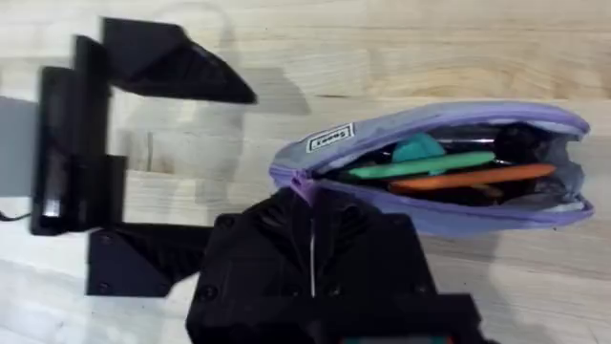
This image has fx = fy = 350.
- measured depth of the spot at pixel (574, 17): 27.7 centimetres
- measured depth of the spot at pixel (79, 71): 21.1 centimetres
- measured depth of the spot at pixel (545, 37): 28.3 centimetres
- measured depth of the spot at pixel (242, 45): 37.0 centimetres
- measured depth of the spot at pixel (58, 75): 20.9 centimetres
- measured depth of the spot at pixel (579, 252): 26.9 centimetres
